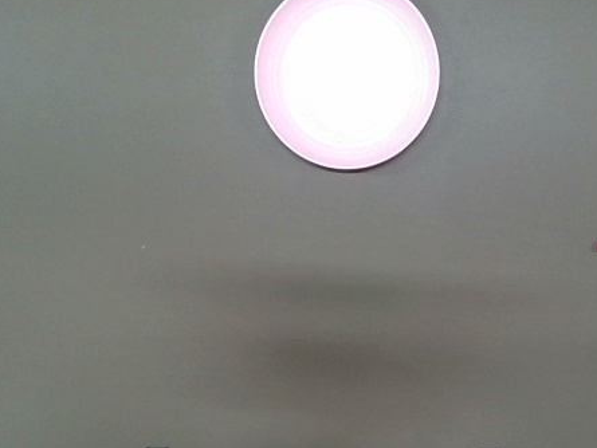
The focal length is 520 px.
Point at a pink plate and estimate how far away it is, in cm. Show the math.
Pixel: (348, 58)
Endpoints: (255, 73), (439, 73)
Apparent span = 439 - 255 = 184 px
True span ≈ 19.7 cm
Depth = focal length × true span / apparent span = 520 × 19.7 / 184 = 55.7 cm
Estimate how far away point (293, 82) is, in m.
0.566
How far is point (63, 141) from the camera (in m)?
0.600
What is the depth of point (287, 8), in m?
0.544
